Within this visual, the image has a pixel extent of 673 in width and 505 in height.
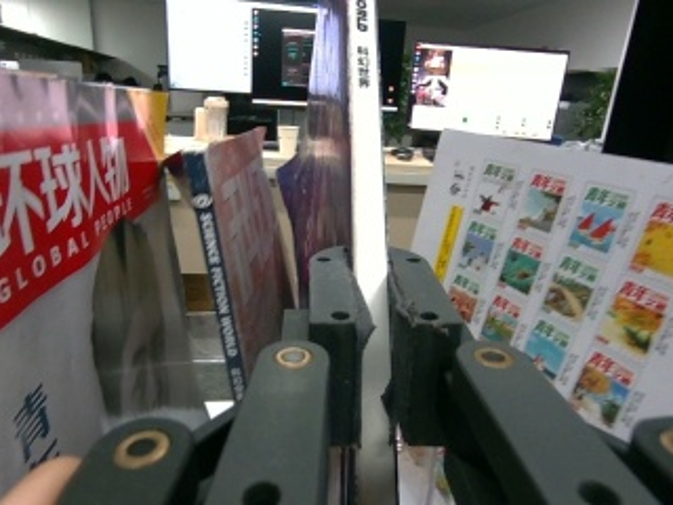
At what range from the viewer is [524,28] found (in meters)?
4.329

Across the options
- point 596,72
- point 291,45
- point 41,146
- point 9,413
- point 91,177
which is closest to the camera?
point 9,413

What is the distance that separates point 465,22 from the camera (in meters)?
4.679

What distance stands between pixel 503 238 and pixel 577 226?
4.6 cm

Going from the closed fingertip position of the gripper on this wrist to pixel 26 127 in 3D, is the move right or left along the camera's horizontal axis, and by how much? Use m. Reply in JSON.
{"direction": "left", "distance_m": 0.097}

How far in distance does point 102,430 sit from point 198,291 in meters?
1.772

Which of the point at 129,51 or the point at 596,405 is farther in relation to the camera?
the point at 129,51

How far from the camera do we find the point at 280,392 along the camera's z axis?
0.063m

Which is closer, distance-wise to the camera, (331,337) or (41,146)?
(331,337)

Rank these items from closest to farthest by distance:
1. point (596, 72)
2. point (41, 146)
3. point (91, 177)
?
point (41, 146) → point (91, 177) → point (596, 72)

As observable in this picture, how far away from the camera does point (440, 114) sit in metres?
1.890

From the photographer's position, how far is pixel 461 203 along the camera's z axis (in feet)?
0.966

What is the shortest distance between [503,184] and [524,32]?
4.848m

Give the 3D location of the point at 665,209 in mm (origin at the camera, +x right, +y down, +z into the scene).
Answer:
(140, -18, 195)

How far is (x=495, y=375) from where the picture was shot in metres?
0.067

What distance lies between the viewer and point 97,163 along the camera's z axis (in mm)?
183

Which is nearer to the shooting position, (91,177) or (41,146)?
(41,146)

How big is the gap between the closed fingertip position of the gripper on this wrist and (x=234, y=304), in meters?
0.049

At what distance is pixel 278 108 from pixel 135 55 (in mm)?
3340

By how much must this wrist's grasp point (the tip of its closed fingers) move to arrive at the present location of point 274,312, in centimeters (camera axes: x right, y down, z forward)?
(-3.5, 1.9, 9.2)

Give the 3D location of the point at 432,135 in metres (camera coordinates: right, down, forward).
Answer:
(0.408, -0.500, 1.961)

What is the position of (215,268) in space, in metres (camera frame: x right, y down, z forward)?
(-0.036, 0.005, 0.135)

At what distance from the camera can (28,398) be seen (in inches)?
4.98

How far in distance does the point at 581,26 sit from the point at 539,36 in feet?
1.367

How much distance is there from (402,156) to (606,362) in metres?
1.523

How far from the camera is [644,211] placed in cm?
20.3

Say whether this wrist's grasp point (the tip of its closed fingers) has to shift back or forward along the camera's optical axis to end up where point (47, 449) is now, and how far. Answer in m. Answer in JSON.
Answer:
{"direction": "forward", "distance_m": 0.022}
